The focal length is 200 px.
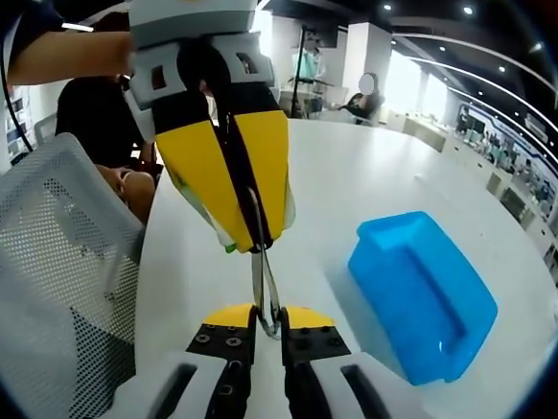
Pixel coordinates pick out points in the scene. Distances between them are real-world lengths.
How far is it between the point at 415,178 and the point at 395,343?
43.2 centimetres

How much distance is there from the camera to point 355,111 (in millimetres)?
2014

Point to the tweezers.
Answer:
[260,253]

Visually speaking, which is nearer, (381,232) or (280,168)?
(280,168)

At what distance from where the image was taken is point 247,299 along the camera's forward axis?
0.16 meters

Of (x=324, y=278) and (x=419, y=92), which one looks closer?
(x=324, y=278)

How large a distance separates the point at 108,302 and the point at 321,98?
100.01 inches

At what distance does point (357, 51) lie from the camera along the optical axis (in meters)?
2.95

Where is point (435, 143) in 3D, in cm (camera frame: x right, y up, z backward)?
(224.5, 95.4, -214.4)

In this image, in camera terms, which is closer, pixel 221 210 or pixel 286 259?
pixel 221 210

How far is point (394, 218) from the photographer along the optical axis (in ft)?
0.63

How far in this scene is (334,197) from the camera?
306 millimetres

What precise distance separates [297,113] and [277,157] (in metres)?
2.30

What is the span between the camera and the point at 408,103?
3.37 metres

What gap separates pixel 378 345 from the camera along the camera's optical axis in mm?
132

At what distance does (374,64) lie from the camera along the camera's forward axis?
2985 millimetres

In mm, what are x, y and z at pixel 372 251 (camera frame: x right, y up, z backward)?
(82, -36, -161)

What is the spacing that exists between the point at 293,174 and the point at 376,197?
0.15 meters
